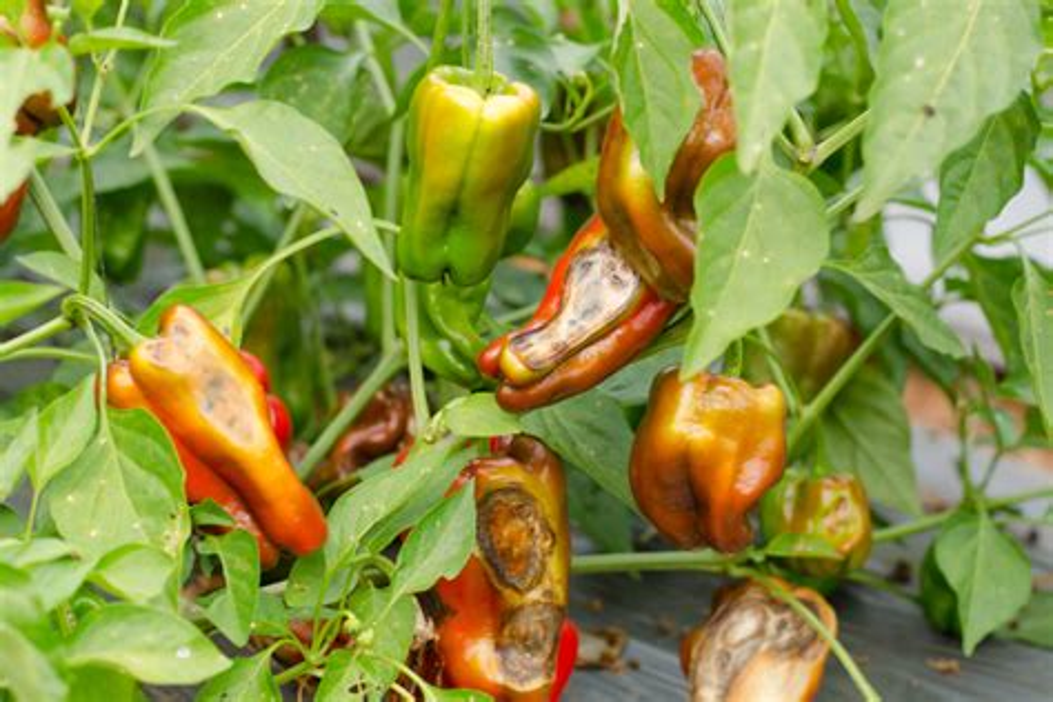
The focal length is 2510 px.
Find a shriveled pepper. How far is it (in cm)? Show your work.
Location: (676, 212)
Opposite edges: (638, 269), (709, 49)
Size in pixels = sqrt((709 - 638)^2 + (269 - 49)^2) = 231 px
True size ≈ 10.5 cm
Depth = focal length * true size / size in pixels = 2510 * 10.5 / 231 = 114.1 cm
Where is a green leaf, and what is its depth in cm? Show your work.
Location: (749, 252)
Opposite edges: (692, 374), (783, 169)
Size in pixels = sqrt((783 - 692)^2 + (374 - 169)^2) = 224 px
True size ≈ 9.3 cm
Depth = focal length * true size / size in pixels = 2510 * 9.3 / 224 = 104.2 cm
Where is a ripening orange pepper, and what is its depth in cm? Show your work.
Location: (225, 423)
Opposite edges: (161, 318), (314, 549)
Size in pixels = sqrt((314 - 161)^2 + (549 - 318)^2) = 277 px
True size ≈ 12.9 cm
Depth = focal length * true size / size in pixels = 2510 * 12.9 / 277 = 116.9 cm
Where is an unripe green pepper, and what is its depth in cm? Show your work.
Location: (463, 174)
Opposite edges: (438, 281), (494, 74)
Size in pixels = sqrt((494 - 438)^2 + (281 - 74)^2) = 214 px
True size ≈ 10.1 cm
Depth = focal length * true size / size in pixels = 2510 * 10.1 / 214 = 118.5 cm
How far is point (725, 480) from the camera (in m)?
1.200
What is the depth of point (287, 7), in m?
1.141
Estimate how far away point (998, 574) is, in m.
1.365
